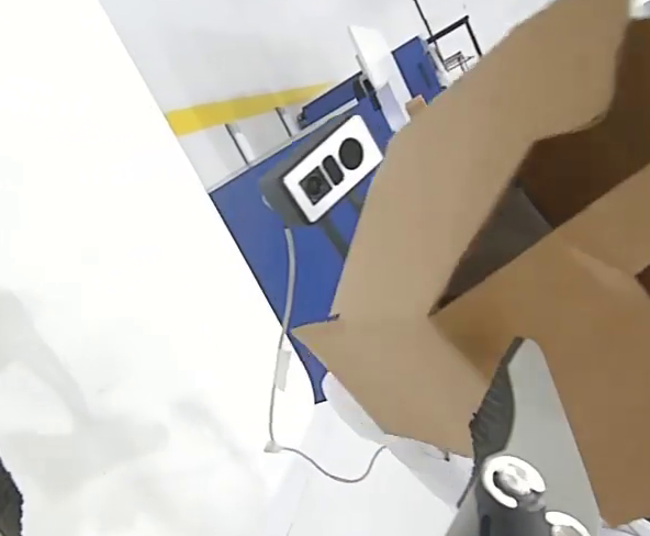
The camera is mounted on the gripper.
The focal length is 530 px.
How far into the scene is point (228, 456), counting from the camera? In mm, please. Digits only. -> 462
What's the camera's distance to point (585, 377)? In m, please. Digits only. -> 0.148
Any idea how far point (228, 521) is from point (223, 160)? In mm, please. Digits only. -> 1940
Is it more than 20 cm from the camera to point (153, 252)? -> yep
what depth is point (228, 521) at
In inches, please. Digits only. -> 16.8
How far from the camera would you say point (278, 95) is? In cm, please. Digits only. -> 305.3
